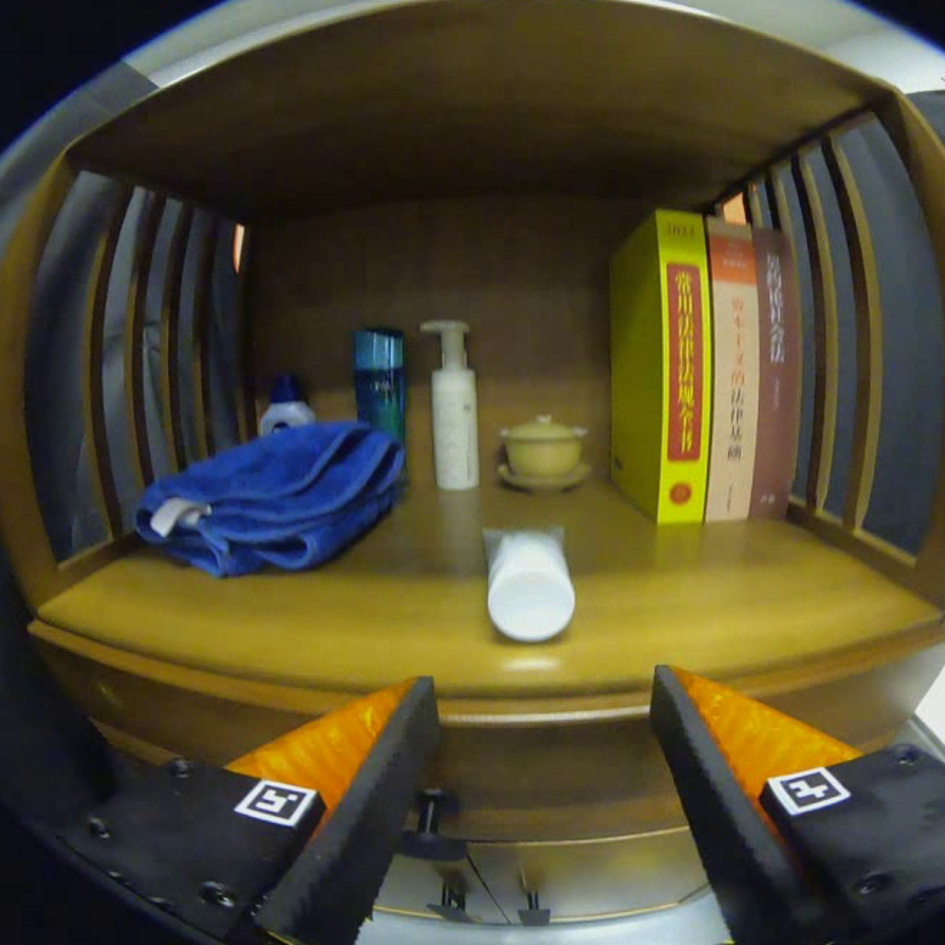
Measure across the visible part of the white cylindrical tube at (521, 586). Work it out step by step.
Physical size ≈ 3.5 cm
Endpoints: (486, 588), (571, 584)
Size in the image = √((571 − 486)² + (588 − 584)²) = 85 px
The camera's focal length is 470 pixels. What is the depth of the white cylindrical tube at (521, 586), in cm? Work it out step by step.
Distance from the camera = focal length × physical size ÷ size in the image = 470 × 3.5 ÷ 85 = 19.4 cm
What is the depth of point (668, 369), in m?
0.316
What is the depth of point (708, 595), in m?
0.233
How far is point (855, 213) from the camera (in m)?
0.205
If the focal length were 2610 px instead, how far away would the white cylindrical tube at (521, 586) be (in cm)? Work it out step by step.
Distance from the camera = focal length × physical size ÷ size in the image = 2610 × 3.5 ÷ 85 = 107.5 cm
